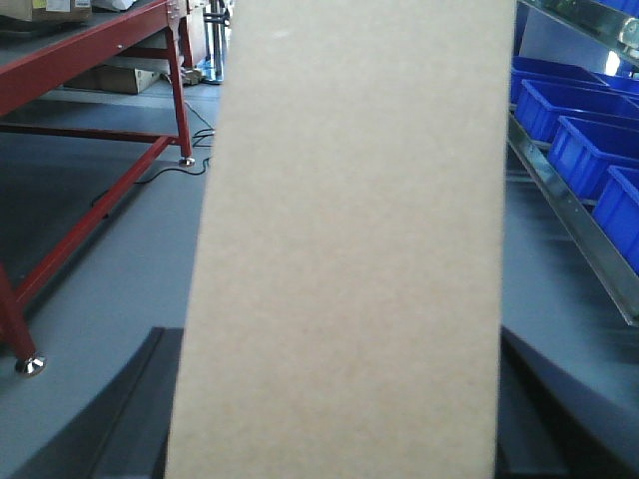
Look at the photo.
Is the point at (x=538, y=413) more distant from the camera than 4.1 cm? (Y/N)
Y
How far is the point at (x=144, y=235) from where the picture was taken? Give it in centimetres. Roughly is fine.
166
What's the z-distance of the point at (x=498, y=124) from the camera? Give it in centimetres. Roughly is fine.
8
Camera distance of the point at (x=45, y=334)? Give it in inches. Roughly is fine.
48
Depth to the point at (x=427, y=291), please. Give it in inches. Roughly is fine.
3
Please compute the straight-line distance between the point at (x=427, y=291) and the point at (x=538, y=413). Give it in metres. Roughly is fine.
0.03
